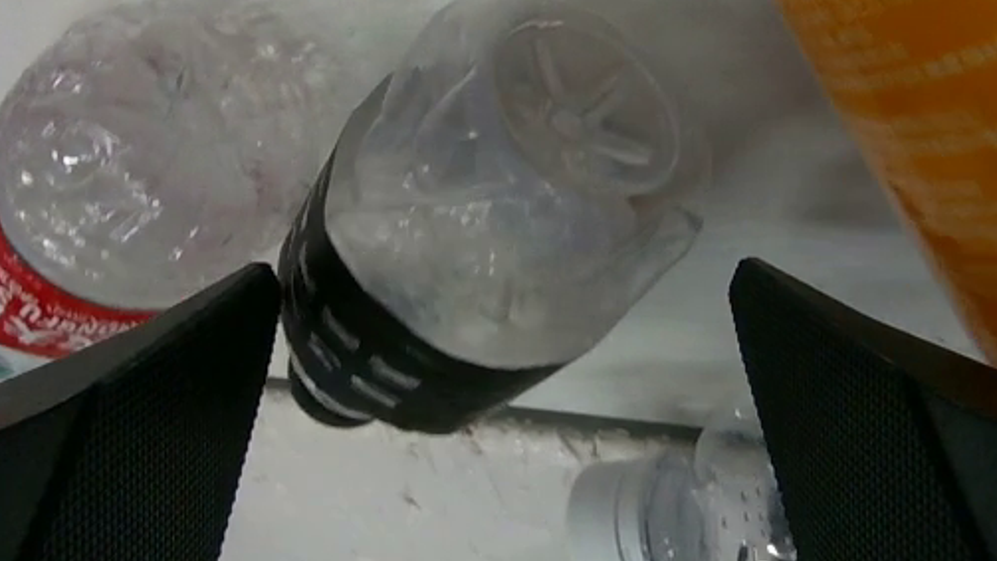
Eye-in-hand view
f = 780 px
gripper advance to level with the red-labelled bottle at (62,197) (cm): 0.9
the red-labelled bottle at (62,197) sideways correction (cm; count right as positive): -8.6
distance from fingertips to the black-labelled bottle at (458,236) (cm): 3.2
